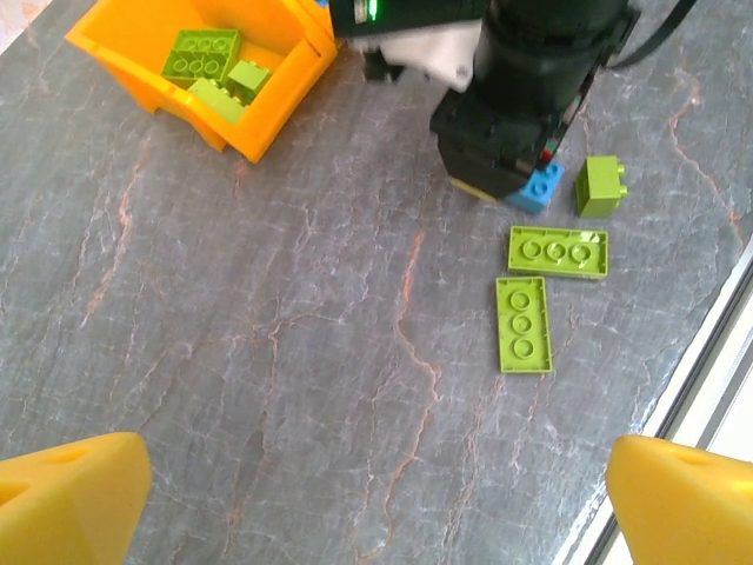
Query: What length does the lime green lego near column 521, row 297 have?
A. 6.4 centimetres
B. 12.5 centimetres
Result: A
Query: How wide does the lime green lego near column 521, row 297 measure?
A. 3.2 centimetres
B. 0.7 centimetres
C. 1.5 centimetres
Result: A
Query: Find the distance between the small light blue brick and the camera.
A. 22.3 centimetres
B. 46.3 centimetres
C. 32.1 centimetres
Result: C
